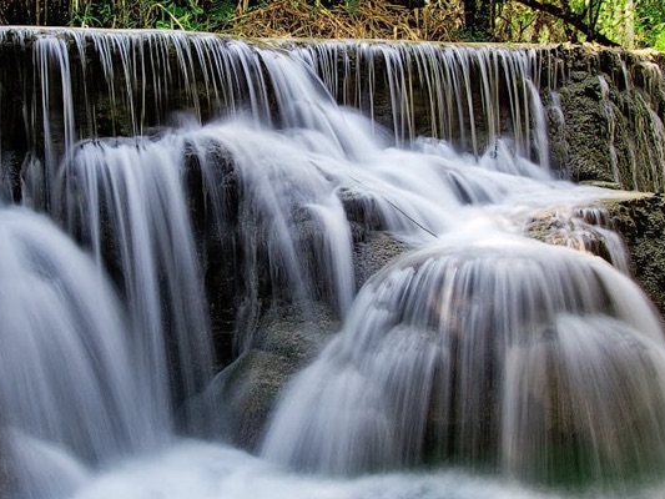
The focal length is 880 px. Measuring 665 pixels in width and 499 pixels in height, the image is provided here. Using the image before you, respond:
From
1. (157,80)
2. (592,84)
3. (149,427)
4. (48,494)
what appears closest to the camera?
(48,494)

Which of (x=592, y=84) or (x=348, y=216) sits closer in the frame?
(x=348, y=216)

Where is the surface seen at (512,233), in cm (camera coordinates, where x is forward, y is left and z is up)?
(520, -101, 9)

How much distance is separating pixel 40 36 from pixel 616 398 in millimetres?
3823

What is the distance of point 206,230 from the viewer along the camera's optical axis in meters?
5.08

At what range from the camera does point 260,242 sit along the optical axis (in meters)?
5.01

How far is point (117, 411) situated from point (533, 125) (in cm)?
470

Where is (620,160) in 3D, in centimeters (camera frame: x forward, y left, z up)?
(798, -246, 77)

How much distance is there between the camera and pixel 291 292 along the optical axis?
488 centimetres

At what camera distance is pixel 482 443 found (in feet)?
13.1

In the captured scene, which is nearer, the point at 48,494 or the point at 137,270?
the point at 48,494

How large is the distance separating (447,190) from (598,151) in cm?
208

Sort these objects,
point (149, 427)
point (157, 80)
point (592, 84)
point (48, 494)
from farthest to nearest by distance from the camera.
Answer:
1. point (592, 84)
2. point (157, 80)
3. point (149, 427)
4. point (48, 494)

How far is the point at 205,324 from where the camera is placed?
4911 millimetres

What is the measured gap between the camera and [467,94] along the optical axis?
7.43m

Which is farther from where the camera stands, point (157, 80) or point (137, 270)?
point (157, 80)

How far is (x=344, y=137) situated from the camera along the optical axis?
21.6 feet

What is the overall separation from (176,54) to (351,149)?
1497 millimetres

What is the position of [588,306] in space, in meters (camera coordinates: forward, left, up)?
(4.39, -1.21, -0.27)

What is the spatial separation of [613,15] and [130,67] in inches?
393

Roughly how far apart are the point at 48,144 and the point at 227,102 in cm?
140

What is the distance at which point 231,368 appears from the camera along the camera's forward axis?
15.4 ft

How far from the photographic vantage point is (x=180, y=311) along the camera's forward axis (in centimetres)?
489
